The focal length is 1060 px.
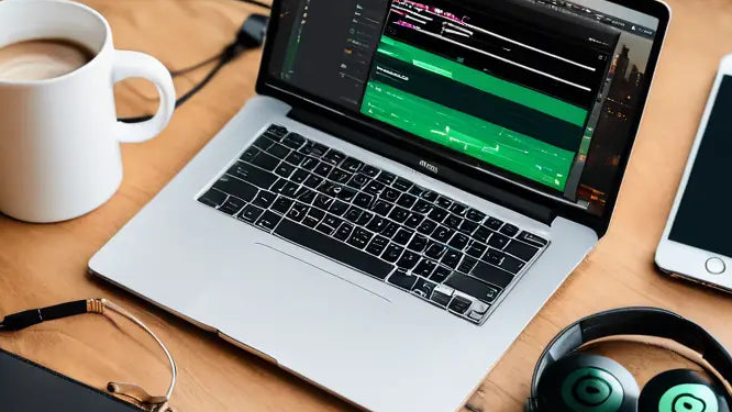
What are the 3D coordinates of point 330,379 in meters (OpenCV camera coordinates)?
(-0.03, 0.12, 0.76)

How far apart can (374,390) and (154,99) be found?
0.39 meters

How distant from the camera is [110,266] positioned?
823 millimetres

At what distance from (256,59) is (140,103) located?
12 centimetres

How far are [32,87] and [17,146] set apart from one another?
61 mm

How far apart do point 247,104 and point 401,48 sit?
0.55ft

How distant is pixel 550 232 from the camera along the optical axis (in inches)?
34.0

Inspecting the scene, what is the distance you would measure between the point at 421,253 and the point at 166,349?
213 mm

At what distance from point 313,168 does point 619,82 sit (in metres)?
0.26

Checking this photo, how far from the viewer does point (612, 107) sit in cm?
83

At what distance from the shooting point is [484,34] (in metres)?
0.85

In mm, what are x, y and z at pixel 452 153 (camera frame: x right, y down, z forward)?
(71, -44, 885)

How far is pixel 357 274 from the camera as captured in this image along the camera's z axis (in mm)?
829

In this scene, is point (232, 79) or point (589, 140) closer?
point (589, 140)

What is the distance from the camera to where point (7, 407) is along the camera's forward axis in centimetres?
70

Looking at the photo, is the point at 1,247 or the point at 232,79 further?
the point at 232,79

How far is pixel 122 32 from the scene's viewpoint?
1.04 m

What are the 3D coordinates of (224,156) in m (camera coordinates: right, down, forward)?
(-0.12, -0.04, 0.92)

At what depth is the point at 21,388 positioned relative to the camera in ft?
2.33

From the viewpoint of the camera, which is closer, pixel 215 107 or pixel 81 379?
pixel 81 379

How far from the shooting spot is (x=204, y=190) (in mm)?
884
